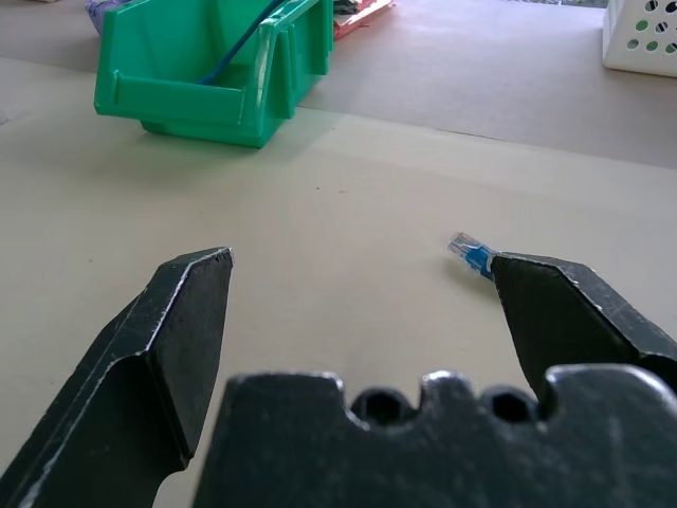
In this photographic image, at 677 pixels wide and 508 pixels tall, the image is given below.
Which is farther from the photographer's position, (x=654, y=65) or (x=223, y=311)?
(x=654, y=65)

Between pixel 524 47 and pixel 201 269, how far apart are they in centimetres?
44.3

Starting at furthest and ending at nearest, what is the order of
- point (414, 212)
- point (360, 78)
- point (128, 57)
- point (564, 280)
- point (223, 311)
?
point (360, 78) → point (128, 57) → point (414, 212) → point (223, 311) → point (564, 280)

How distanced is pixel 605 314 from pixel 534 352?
2.1cm

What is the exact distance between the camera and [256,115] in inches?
10.32

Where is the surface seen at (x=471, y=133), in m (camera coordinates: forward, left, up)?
(0.286, -0.095, 0.082)

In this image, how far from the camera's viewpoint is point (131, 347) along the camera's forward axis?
0.195 feet

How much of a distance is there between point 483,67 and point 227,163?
25.3 centimetres

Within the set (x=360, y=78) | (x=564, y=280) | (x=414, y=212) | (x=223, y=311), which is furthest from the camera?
(x=360, y=78)

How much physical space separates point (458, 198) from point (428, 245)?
4.5 cm

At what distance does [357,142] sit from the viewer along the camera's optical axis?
283 millimetres

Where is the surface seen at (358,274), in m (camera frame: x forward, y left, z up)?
(0.193, -0.012, -0.010)

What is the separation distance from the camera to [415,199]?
0.768ft

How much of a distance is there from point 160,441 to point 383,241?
6.10 inches

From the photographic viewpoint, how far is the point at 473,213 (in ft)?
0.73

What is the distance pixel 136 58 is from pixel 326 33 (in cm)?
14.4

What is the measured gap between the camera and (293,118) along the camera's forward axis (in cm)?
31.2

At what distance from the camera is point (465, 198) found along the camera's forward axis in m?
0.23

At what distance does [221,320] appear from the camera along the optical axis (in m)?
0.09

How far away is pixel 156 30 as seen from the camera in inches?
11.99

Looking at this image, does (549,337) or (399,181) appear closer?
(549,337)

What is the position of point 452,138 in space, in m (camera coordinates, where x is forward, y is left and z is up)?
(0.283, -0.081, 0.079)

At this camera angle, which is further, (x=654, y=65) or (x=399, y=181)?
(x=654, y=65)
